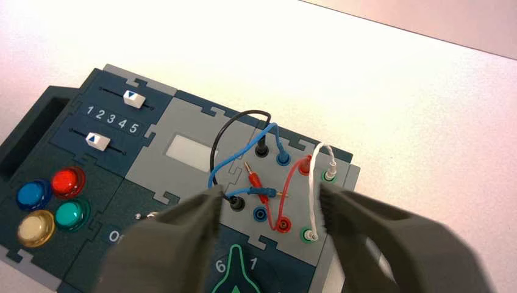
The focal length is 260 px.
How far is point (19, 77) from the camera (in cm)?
41.6
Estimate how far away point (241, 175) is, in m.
0.249
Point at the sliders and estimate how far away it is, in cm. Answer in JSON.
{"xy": [134, 100], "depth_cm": 26.9}
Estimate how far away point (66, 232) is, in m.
0.241
